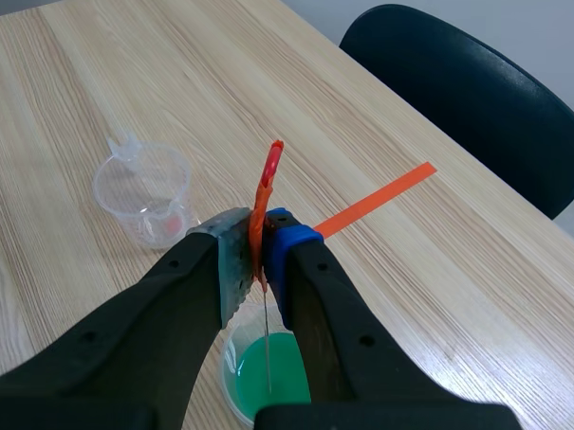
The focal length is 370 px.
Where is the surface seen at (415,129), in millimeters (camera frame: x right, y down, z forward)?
(187, -125, 536)

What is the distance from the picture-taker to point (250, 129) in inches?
20.65

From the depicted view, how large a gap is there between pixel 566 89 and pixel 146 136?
0.87 metres

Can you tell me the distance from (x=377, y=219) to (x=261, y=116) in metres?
0.23

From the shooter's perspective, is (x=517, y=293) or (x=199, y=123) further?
(x=199, y=123)

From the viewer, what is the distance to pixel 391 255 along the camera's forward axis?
16.74 inches

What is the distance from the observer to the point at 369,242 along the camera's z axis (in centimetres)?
43.3

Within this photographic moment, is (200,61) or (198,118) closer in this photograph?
(198,118)

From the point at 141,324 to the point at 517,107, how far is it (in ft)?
1.87

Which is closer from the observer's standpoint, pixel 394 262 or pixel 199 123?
pixel 394 262

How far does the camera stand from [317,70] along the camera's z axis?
60.0cm

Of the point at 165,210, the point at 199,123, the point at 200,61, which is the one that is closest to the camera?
the point at 165,210

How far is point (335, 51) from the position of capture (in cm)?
63.1

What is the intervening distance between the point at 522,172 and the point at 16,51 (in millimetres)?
792

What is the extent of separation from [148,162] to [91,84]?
0.26 metres

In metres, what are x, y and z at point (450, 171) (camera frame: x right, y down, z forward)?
(0.220, -0.058, 0.495)

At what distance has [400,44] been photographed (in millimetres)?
584

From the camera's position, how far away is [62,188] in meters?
0.46

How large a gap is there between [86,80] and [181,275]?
0.60 metres

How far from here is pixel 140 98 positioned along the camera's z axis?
550 mm

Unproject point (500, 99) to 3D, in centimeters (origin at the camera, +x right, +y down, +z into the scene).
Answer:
(29.9, -16.1, 50.8)

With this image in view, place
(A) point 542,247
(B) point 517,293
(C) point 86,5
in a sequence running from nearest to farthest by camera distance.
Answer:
(B) point 517,293, (A) point 542,247, (C) point 86,5

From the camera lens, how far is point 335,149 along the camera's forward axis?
0.51m
